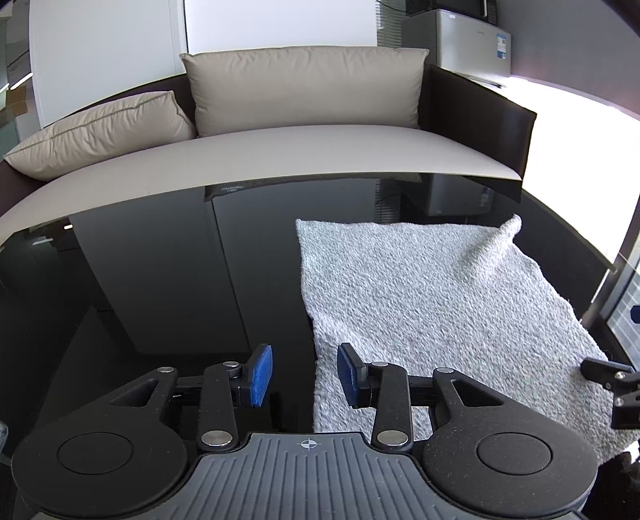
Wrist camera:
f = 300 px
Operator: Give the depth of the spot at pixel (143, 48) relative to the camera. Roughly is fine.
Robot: around 948 mm
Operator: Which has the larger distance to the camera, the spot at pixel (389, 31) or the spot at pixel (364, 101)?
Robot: the spot at pixel (389, 31)
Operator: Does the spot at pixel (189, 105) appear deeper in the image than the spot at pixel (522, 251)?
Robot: yes
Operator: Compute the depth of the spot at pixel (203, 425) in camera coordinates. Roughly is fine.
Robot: around 65 mm
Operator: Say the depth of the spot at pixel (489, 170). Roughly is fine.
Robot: around 649 mm
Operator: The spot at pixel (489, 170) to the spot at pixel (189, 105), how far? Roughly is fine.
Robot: around 1140 mm
